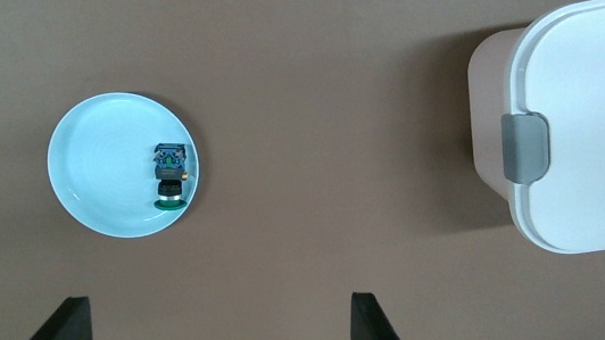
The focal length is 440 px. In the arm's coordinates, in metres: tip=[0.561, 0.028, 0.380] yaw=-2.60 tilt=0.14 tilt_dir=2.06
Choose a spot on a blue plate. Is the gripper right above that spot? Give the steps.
Blue plate: at (94, 165)
Spot straight below the gripper: (244, 114)
Error right in the picture ≈ -0.190 m
Error up in the picture ≈ -0.060 m
Picture right, in the arm's axes = (cos(yaw), sin(yaw)) = (cos(-2.60), sin(-2.60)) = (-0.857, -0.516)
Picture up, in the arm's axes = (-sin(yaw), cos(yaw)) = (0.516, -0.857)
Move = error right × picture right + error up × picture up = -0.190 × (-0.857, -0.516) + (-0.060) × (0.516, -0.857) = (0.132, 0.149) m
Goal = tip + move = (0.561, 0.028) + (0.132, 0.149) = (0.693, 0.177) m
Length of the move = √(0.132² + 0.149²) = 0.199 m
Lined up (within 0.02 m)? 0.199 ≥ 0.02, so no
